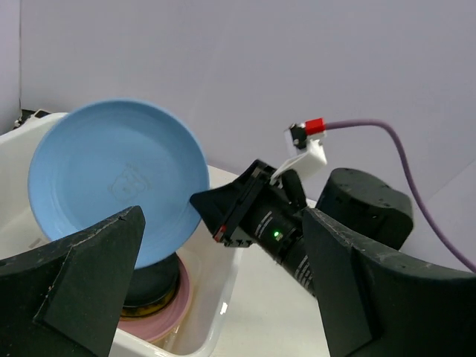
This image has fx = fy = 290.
The distance from the camera to the white rectangular plastic bin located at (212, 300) comes out to 36.9 cm.
The forward distance from the fingertips along the gripper's pointing direction to the blue plate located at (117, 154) is 16.6 cm.
To bring the tool in line with the white rectangular plastic bin, nudge it left.
